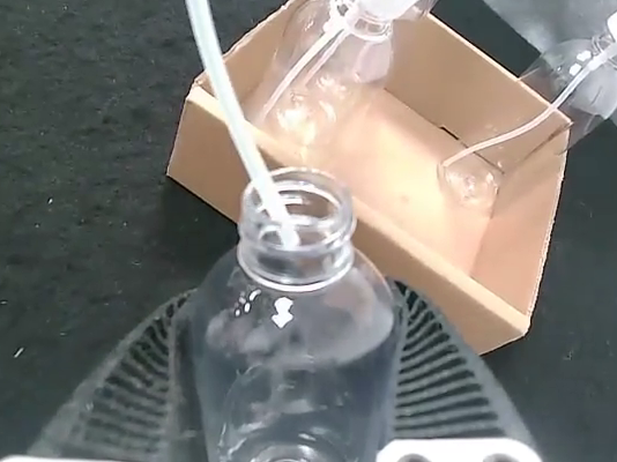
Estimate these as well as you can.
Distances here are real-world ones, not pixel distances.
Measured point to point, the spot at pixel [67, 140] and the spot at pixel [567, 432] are 10.1 inches apart.
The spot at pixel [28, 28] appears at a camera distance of 9.4 inches.
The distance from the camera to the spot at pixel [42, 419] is 6.5 inches.
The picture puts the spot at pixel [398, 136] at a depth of 11.8 inches.
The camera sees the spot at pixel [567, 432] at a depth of 9.6 inches.
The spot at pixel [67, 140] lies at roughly 8.6 inches from the camera.
